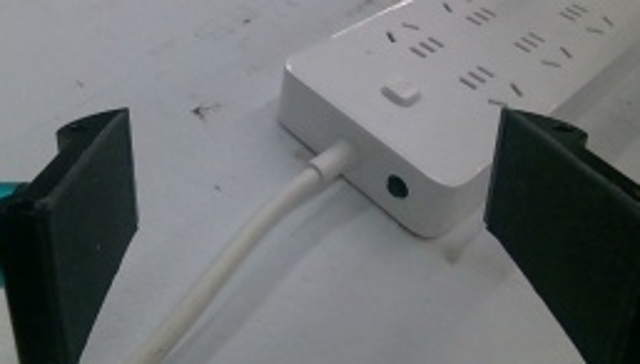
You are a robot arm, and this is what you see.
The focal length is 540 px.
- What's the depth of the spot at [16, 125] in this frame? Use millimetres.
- Roughly 213 mm.
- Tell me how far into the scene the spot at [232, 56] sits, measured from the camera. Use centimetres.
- Roughly 26.2 cm.
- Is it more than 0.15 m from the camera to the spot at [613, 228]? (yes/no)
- No.
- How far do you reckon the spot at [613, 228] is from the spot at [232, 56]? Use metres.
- Roughly 0.212 m.
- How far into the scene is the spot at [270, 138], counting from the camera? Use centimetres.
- Roughly 22.8 cm.
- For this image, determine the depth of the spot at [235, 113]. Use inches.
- Roughly 9.2 in.
